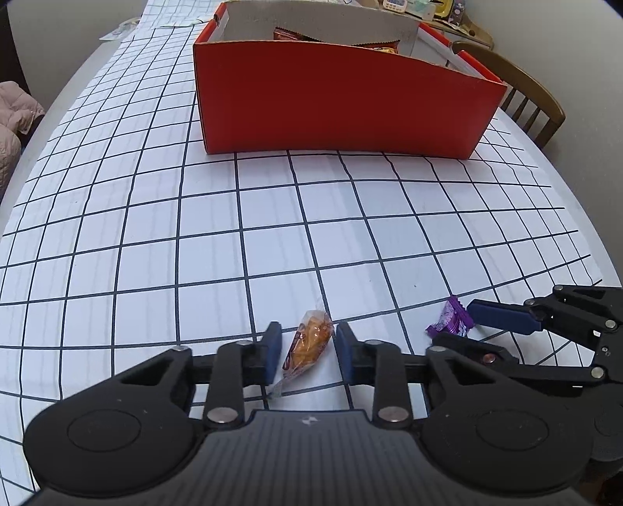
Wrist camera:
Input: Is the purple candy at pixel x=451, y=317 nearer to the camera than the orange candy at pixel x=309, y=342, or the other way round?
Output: orange candy
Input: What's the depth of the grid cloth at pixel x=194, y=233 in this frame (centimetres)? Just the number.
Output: 20
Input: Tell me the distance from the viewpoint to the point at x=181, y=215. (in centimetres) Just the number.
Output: 21
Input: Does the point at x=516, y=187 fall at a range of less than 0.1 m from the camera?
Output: No.
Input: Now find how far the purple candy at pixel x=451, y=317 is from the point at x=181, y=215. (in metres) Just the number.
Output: 0.21
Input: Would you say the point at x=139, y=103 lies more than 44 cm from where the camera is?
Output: No.
